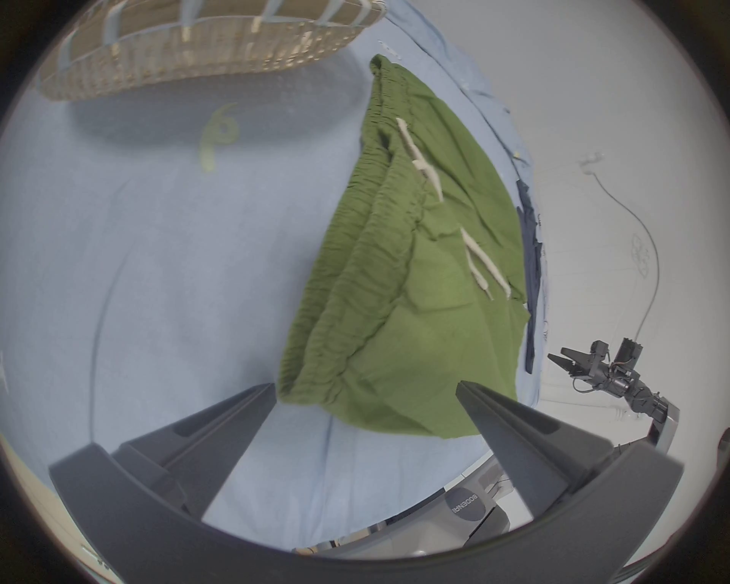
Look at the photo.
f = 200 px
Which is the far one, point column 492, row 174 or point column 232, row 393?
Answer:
point column 492, row 174
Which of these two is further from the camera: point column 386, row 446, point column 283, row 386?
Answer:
point column 386, row 446
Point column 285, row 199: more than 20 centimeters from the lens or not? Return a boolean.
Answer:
False
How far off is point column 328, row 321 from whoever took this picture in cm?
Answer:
9.0
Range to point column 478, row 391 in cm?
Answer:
7.7
